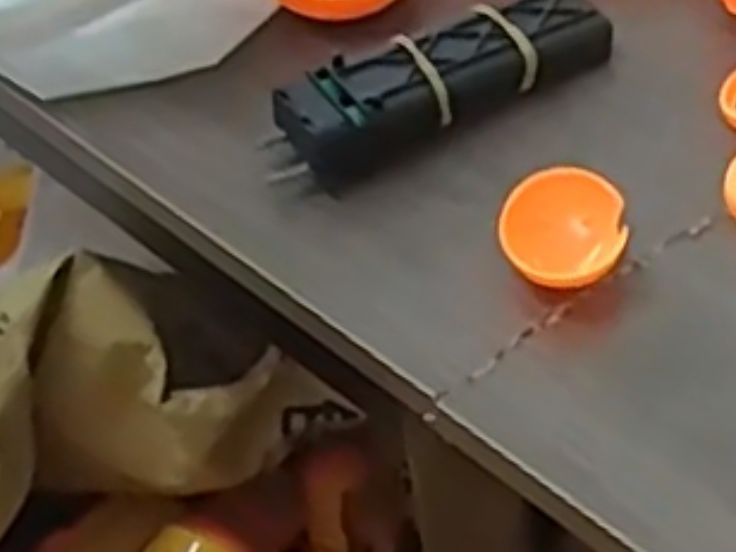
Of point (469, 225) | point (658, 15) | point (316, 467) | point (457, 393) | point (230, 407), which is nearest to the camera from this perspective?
point (457, 393)

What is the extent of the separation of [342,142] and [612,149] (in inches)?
3.34

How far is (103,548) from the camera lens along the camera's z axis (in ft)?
2.383

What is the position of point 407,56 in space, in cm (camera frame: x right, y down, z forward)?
(1.2, -6.9, 43.2)

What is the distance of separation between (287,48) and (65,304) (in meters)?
0.198

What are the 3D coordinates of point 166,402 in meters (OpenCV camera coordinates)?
(-0.090, 0.057, 0.625)

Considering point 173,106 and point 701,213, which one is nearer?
point 701,213

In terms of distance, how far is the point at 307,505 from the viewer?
78.4cm

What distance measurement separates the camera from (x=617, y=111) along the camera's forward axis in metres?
0.435

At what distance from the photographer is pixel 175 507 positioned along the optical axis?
74.3cm

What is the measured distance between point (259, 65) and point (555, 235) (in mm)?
139

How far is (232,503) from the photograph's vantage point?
775 millimetres

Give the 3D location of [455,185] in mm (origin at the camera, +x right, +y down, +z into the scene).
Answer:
(27, -28, 422)

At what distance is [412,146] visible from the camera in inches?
16.65

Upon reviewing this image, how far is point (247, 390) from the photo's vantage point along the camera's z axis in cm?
63.5

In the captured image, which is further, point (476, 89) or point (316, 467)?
point (316, 467)

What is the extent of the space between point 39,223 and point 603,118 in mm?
544

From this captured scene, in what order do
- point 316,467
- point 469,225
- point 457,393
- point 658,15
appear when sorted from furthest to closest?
point 316,467
point 658,15
point 469,225
point 457,393

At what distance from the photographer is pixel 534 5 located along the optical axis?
445 millimetres

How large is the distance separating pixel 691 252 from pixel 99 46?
0.667 ft

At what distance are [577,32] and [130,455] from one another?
0.316 meters

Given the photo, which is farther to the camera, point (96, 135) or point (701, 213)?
point (96, 135)

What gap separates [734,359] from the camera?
368mm
